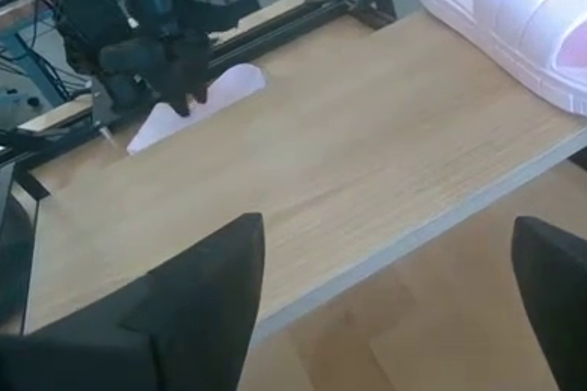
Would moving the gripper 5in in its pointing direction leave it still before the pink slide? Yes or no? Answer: yes
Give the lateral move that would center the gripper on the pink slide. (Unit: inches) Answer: 4.4in to the right
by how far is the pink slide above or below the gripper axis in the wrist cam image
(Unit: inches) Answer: 1.8in up
